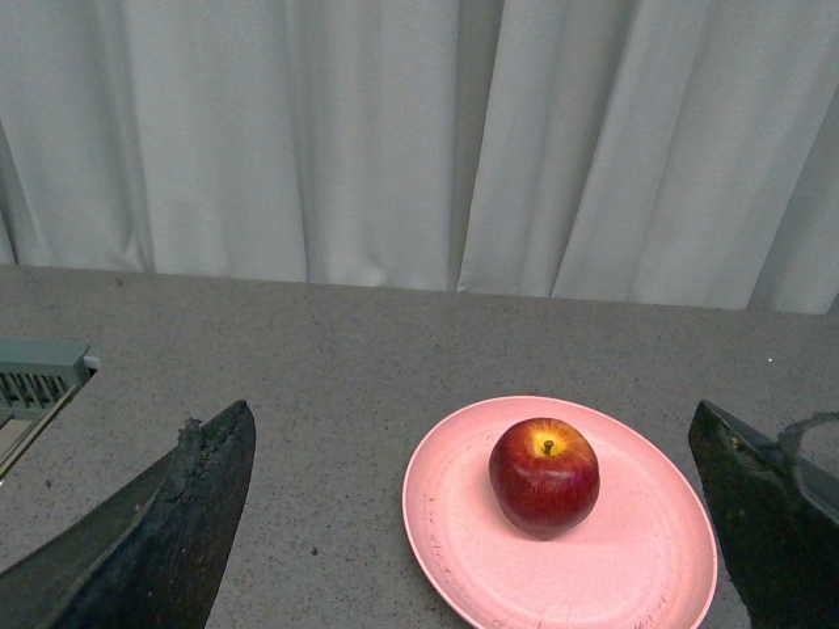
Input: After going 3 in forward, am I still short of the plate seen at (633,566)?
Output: yep
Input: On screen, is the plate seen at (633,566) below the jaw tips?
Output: yep
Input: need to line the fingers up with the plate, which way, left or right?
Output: right
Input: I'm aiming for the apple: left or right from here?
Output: right
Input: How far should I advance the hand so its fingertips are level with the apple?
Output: roughly 7.2 in
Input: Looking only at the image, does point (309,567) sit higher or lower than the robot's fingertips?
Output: lower
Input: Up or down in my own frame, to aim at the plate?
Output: down
